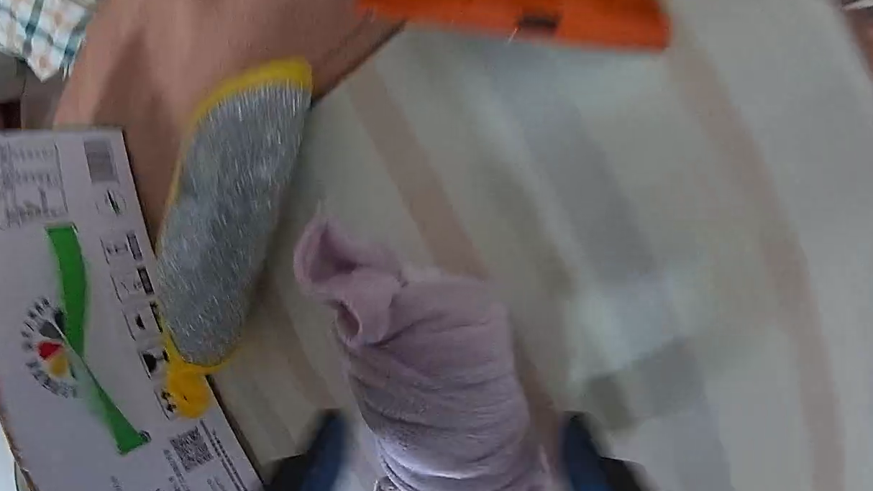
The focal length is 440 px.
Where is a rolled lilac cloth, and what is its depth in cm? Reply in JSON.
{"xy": [447, 429], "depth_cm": 10.4}
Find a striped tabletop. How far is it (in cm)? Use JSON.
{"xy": [707, 285], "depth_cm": 10.0}
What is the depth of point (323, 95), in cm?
13.2
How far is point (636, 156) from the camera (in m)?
0.100
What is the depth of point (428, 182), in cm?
12.5
